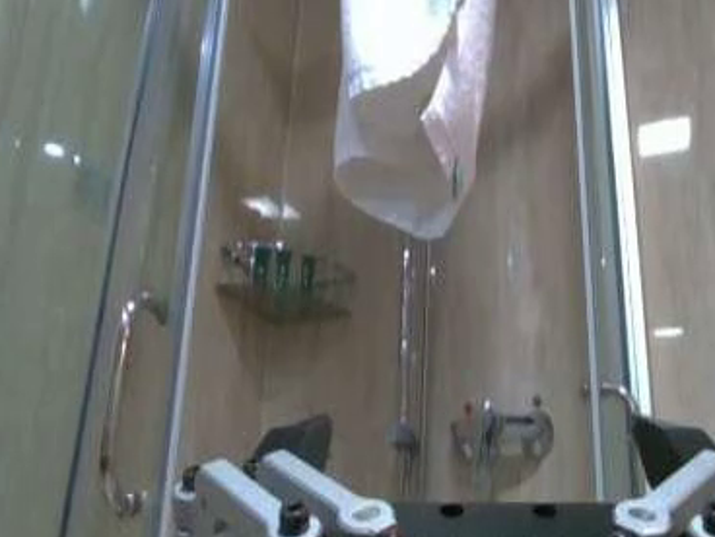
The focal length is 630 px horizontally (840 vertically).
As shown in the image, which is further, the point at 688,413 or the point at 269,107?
the point at 269,107

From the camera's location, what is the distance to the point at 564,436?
118.9cm

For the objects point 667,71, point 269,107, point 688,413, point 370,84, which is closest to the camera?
point 370,84

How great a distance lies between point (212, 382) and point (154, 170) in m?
0.743

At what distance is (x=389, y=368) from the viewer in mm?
1416

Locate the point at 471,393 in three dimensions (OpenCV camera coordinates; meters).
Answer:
(0.238, 0.194, 1.307)

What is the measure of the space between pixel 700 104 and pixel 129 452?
1.182 metres

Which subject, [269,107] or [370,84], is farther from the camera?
[269,107]

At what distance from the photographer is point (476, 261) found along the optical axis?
137.9cm

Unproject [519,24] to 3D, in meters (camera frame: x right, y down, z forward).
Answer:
(0.401, -0.454, 1.504)

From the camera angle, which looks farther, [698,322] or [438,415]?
[438,415]

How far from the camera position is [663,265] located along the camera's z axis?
1178 mm

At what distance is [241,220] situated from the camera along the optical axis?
1478mm

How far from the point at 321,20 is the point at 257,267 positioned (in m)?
0.582

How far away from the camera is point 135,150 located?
0.680m

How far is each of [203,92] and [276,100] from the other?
0.938 metres

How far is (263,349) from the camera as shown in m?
1.522

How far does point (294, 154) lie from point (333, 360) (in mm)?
428

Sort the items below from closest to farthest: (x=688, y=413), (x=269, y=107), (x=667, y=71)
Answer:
(x=688, y=413) → (x=667, y=71) → (x=269, y=107)

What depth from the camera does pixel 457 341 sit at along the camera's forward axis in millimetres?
1352

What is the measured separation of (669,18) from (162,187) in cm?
116.5

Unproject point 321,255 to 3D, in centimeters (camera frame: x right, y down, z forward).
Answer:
(-8.3, -2.6, 156.7)

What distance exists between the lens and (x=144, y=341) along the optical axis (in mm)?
622
